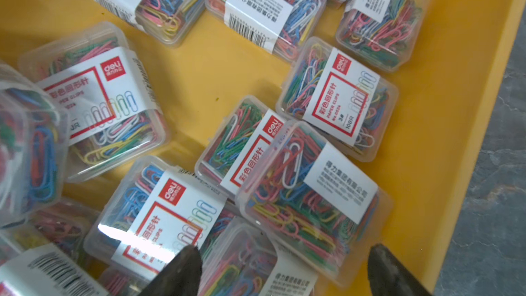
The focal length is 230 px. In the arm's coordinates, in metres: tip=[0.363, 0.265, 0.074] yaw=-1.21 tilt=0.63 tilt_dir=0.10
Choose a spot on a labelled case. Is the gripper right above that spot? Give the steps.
Labelled case: at (14, 125)
Where the gripper would land: (279, 243)
Offset right in the image ≈ -0.111 m
Offset up in the image ≈ 0.048 m
Image right, in the arm's axes = (cos(yaw), sin(yaw)) = (cos(-1.21), sin(-1.21)) = (0.353, -0.936)
Image up, in the arm's axes = (-sin(yaw), cos(yaw)) = (0.936, 0.353)
Move = offset right × image right + offset up × image up = -0.111 × (0.353, -0.936) + 0.048 × (0.936, 0.353) = (0.006, 0.121) m
New position = tip + move = (0.363, 0.265) + (0.006, 0.121) = (0.369, 0.386) m
Distance to move = √(0.006² + 0.121²) = 0.121 m
Lined up (within 0.02 m)? 0.121 ≥ 0.02, so no
